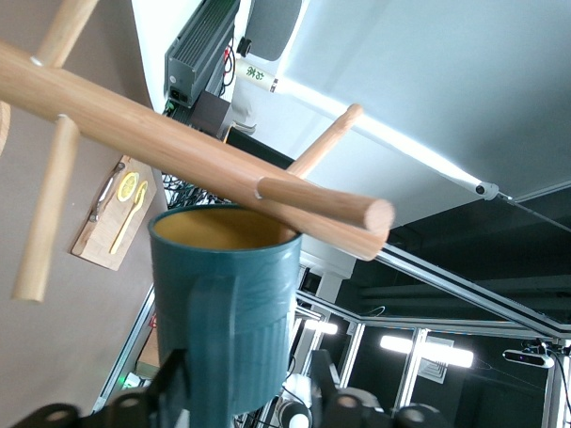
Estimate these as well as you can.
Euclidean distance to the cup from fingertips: 3 centimeters
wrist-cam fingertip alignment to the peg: right 3 centimeters, up 8 centimeters
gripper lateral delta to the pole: left 4 centimeters
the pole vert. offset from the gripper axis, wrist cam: up 11 centimeters
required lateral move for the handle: left
